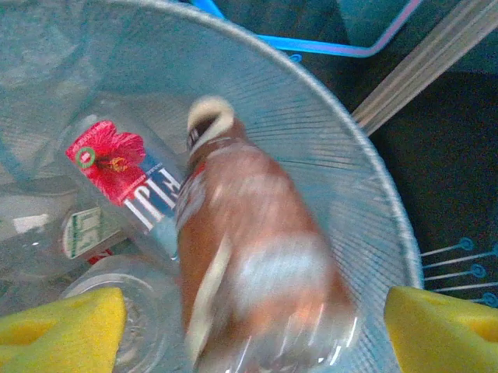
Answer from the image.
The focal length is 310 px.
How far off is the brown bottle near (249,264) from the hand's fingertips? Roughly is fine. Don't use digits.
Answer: two centimetres
